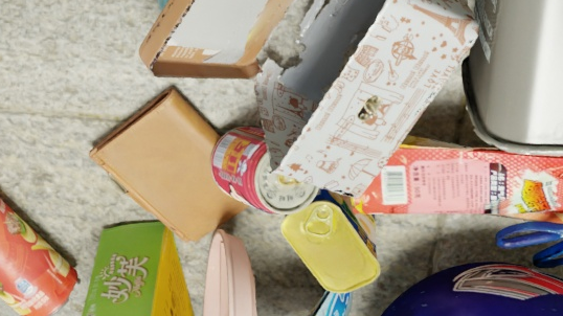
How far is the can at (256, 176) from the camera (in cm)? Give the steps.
Endpoints: (222, 135), (296, 211)
True span ~ 9.0 cm
Apparent span = sqrt((296 - 222)**2 + (211 - 135)**2) = 106 px
Focal length ~ 960 px
Distance = focal length * true span / apparent span = 960 * 9.0 / 106 = 81.5 cm
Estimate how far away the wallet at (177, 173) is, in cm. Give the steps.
Endpoints: (130, 116), (217, 228)
True span ~ 12.8 cm
Apparent span = sqrt((217 - 130)**2 + (228 - 116)**2) = 142 px
Distance = focal length * true span / apparent span = 960 * 12.8 / 142 = 86.5 cm
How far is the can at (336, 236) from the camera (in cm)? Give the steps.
Endpoints: (310, 203), (370, 283)
True span ~ 9.1 cm
Apparent span = sqrt((370 - 310)**2 + (283 - 203)**2) = 100 px
Distance = focal length * true span / apparent span = 960 * 9.1 / 100 = 87.4 cm
